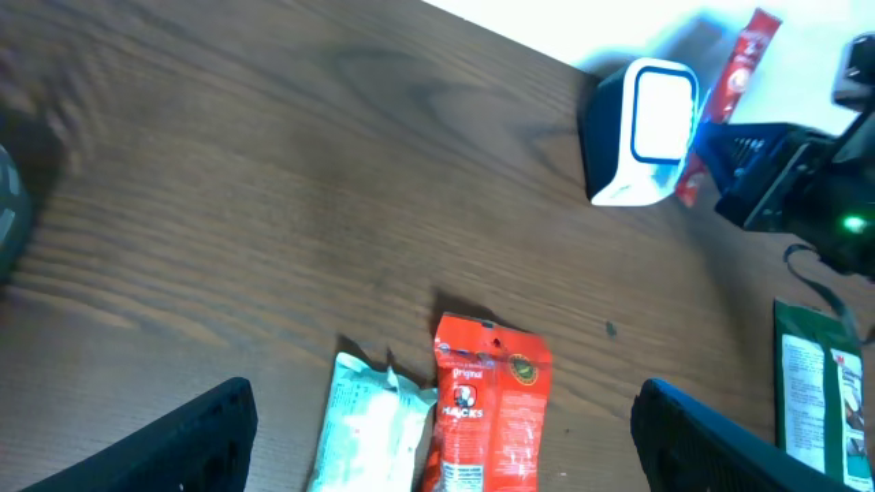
[request] The gripper should point straight at the red stick packet at pixel (755, 38). How far must it move in each in-plane direction? (in inches) Answer in a sentence.
[reply] Shift 9.2 inches right and 2.7 inches up.
[request] What distance along the pointing axis separates the jaws from the slim red packet at pixel (494, 360)? (in inches) Tell me briefly.
[reply] 8.1 inches forward.
[request] How much approach distance remains between the fingertips and the red stick packet at pixel (755, 38)? (in inches) Tell me briefly.
[reply] Roughly 11.4 inches ahead of the tips.
[request] By how much, and which way, is the slim red packet at pixel (494, 360) off to the side of the gripper? (in inches) Tell me briefly.
[reply] Best guess: 1.7 inches right.
